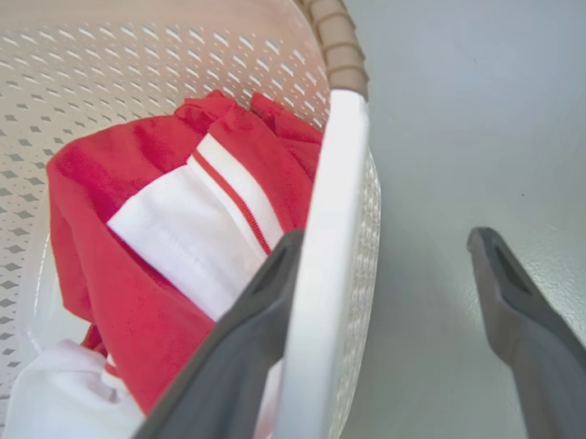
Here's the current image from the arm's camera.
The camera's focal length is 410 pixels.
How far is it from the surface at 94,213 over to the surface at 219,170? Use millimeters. Around 58 mm.
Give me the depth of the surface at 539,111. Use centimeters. Around 19.0 cm.
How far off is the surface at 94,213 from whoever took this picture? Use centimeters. Around 20.1 cm.
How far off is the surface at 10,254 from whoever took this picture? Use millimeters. Around 310 mm.
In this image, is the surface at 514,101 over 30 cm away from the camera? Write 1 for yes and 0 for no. 0
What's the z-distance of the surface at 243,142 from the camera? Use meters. Around 0.206 m.
